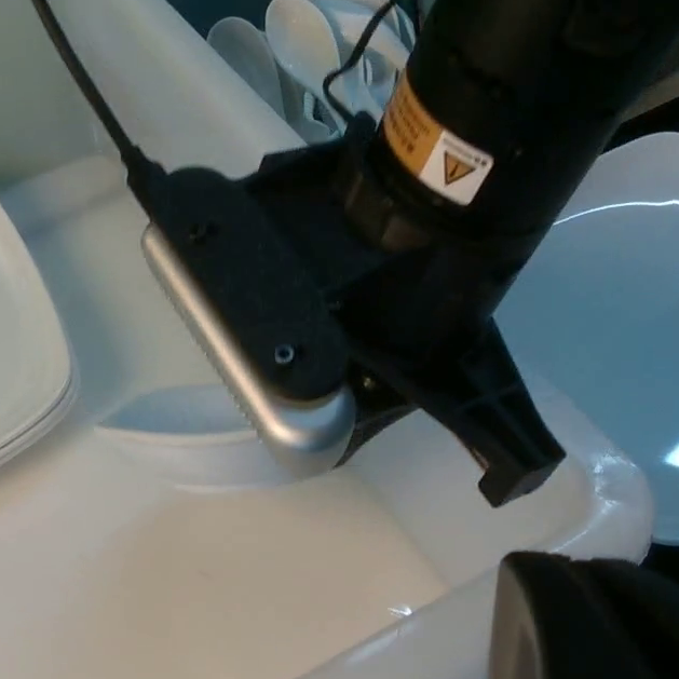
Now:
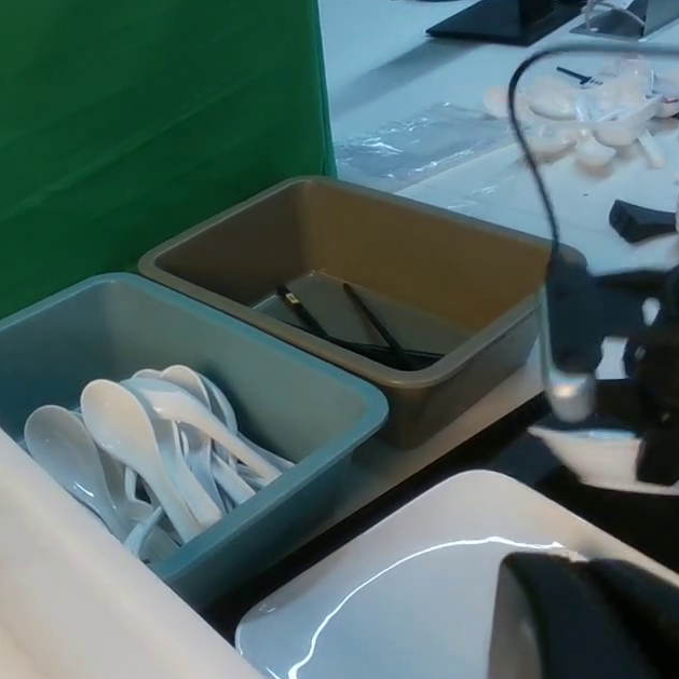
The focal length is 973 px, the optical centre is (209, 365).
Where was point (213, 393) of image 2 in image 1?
[403, 21]
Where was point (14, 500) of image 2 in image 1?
[199, 96]
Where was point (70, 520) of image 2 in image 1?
[255, 118]
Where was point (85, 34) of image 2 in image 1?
out of view
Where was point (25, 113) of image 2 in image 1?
out of view
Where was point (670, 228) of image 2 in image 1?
out of view
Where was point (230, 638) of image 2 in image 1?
hidden
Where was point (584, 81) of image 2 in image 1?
out of view
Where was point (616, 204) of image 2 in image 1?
out of view
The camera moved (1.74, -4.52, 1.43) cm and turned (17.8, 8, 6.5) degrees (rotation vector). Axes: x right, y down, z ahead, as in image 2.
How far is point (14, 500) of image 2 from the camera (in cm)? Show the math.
In image 1: (199, 96)
Lens distortion: small
With the camera's turn undone = (199, 96) rotated by (-17.8, -8, -6.5) degrees = (51, 414)
Shift in y = 414 − 500 = -86 px
Pixels from centre = 414 − 365 = 49 px
Depth = (focal length × move down − pixels from centre × move ahead) ÷ shift = (973 × (-4.52) − 49 × 1.43) ÷ (-86) = (-4397.96 − 70.07) ÷ (-86) = -4468.03 ÷ (-86) = 52.0 cm
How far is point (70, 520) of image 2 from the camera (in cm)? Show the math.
In image 1: (255, 118)
Lens distortion: small
With the camera's turn undone = (255, 118) rotated by (-17.8, -8, -6.5) degrees = (108, 429)
Shift in y = 429 − 520 = -91 px
Pixels from centre = 429 − 365 = 64 px
Depth = (focal length × move down − pixels from centre × move ahead) ÷ shift = (973 × (-4.52) − 64 × 1.43) ÷ (-91) = (-4397.96 − 91.52) ÷ (-91) = -4489.48 ÷ (-91) = 49.3 cm
